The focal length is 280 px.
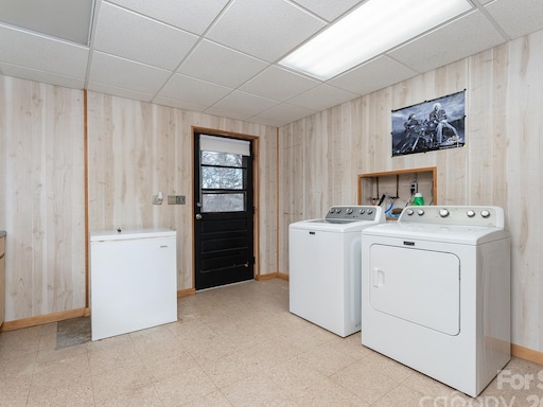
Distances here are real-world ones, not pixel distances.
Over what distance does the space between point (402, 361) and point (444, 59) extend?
243cm

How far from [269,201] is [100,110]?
2.47 m

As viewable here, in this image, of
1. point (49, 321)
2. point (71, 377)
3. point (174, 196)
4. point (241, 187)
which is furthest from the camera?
point (241, 187)

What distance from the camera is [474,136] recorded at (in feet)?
7.64

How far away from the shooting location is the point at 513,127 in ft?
7.00

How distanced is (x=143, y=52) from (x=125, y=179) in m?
1.47

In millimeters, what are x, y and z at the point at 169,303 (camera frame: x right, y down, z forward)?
(-999, 976, 2708)

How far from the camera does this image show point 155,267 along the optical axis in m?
2.64

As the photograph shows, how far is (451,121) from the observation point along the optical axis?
247cm

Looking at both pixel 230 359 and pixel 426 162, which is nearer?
pixel 230 359

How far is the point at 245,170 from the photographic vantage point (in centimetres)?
419

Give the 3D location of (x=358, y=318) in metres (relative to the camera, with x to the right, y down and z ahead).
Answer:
(0.79, 1.04, 2.53)

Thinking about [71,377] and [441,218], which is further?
[441,218]

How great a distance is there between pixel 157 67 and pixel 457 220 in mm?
2826

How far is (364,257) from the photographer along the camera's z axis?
2.21m

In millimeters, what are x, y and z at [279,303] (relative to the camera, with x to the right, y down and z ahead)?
(89, 1160, 3239)

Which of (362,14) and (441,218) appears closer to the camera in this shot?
(362,14)

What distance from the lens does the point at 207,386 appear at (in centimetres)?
176

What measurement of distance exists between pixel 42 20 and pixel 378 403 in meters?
3.21

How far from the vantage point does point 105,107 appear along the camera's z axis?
3.06 meters

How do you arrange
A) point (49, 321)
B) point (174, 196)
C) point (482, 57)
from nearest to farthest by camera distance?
point (482, 57), point (49, 321), point (174, 196)

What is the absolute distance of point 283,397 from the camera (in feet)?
5.42

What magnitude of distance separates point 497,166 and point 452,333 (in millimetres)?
1349
